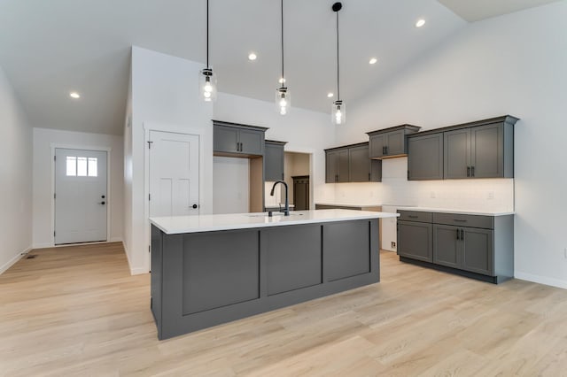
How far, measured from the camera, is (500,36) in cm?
414

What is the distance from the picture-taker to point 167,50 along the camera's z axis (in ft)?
13.6

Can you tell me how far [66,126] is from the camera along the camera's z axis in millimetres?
5973

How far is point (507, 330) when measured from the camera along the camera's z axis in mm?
2467

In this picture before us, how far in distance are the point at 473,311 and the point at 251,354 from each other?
2.31m

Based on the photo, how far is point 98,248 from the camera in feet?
19.4

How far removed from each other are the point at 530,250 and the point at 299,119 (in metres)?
4.70

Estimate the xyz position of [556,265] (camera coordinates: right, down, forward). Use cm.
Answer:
(353, 99, 365)

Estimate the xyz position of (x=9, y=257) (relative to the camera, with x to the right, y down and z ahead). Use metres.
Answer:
(-4.32, 1.10, 4.45)

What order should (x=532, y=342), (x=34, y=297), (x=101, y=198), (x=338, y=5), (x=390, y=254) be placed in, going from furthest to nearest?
(x=101, y=198) → (x=390, y=254) → (x=338, y=5) → (x=34, y=297) → (x=532, y=342)

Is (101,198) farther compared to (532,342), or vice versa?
(101,198)

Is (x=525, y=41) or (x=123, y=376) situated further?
(x=525, y=41)

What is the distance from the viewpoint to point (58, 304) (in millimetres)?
3031

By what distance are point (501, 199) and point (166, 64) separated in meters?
5.36

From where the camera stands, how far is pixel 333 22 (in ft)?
13.8

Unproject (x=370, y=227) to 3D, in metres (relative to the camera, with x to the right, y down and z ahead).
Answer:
(1.12, 0.50, 3.62)

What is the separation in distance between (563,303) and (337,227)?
256 centimetres

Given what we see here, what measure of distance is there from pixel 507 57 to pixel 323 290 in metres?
4.22

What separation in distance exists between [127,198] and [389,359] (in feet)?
16.1

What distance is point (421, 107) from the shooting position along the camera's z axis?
521 centimetres

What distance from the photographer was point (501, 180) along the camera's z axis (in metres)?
4.13

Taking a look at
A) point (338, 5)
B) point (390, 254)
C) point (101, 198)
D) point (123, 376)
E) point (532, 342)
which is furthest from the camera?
point (101, 198)
